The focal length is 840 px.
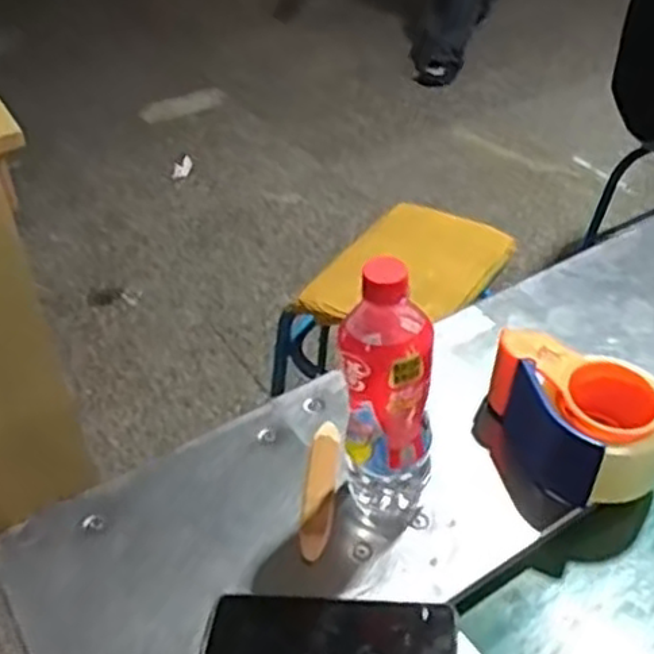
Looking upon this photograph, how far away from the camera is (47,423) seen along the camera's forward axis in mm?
1605

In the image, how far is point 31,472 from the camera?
1640 millimetres

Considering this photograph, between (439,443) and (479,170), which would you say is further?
(479,170)

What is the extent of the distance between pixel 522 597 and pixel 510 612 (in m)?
0.016

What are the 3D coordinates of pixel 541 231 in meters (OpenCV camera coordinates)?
(0.569, -0.253, 2.173)

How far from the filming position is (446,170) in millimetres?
2466

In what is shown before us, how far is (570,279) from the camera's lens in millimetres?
866

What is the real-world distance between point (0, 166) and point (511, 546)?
87.5 cm

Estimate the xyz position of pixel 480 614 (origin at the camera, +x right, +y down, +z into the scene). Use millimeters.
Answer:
(111, 206, 610)

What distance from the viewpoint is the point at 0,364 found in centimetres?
144.2

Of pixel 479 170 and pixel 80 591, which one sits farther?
pixel 479 170

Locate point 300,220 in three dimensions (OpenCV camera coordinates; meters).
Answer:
(-0.071, -0.290, 2.274)

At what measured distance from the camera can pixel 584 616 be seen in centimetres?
60.4

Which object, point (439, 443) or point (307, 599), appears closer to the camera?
point (307, 599)

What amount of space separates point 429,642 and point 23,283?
1.012 meters

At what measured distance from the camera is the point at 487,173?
8.158 feet

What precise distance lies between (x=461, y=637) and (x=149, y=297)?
157.8 cm

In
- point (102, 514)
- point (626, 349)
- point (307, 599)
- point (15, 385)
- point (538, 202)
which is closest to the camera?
point (307, 599)

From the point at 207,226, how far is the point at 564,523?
1711 mm

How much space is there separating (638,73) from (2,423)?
1.316 m

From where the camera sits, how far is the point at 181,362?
182.4 centimetres

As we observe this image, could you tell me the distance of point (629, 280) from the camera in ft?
2.816

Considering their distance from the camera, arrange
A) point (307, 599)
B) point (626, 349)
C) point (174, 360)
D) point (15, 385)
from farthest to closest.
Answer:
1. point (174, 360)
2. point (15, 385)
3. point (626, 349)
4. point (307, 599)
